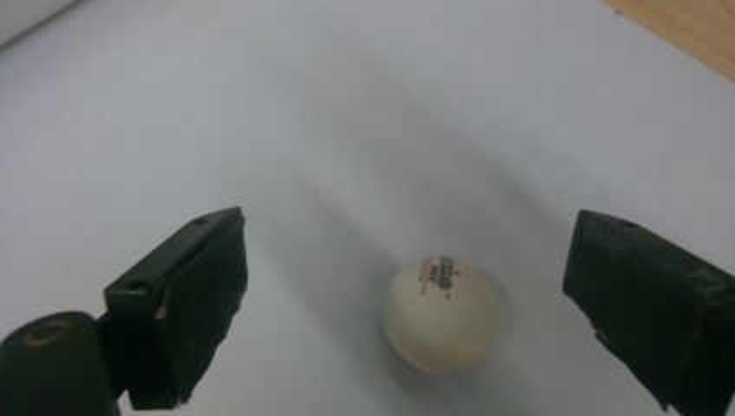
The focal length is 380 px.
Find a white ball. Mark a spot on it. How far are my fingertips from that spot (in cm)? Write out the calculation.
Where the fingertips would meet: at (396, 229), depth ≈ 11.2 cm
White ball: at (441, 314), depth ≈ 11.9 cm
Forward = object depth - fingertip depth = 11.9 - 11.2 = 0.7 cm
Right of the fingertips ≈ 1.5 cm
Down from the fingertips ≈ 2.7 cm
Distance = √(forward² + right² + down²) = √(0.7² + 1.5² + 2.7²) = 3.2 cm
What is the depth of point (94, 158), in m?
0.182
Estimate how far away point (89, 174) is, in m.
0.180
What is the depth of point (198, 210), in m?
0.173
